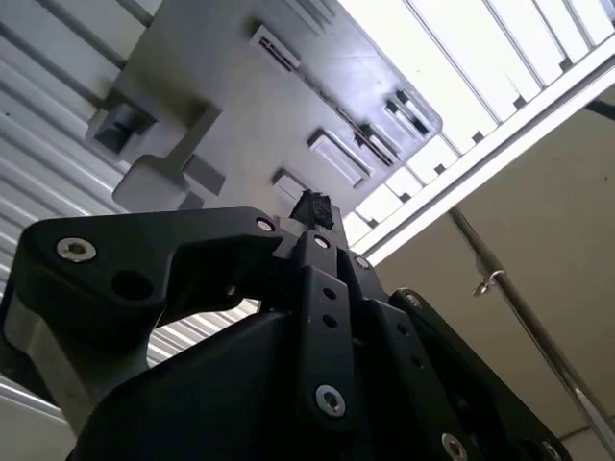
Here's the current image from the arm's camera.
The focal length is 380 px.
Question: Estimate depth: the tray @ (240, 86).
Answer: About 291 millimetres.

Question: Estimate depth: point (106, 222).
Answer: About 79 millimetres.

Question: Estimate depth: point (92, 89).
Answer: About 298 millimetres.

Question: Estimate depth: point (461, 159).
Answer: About 333 millimetres.

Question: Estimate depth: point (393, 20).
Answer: About 274 millimetres.

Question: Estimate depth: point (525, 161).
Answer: About 1191 millimetres.

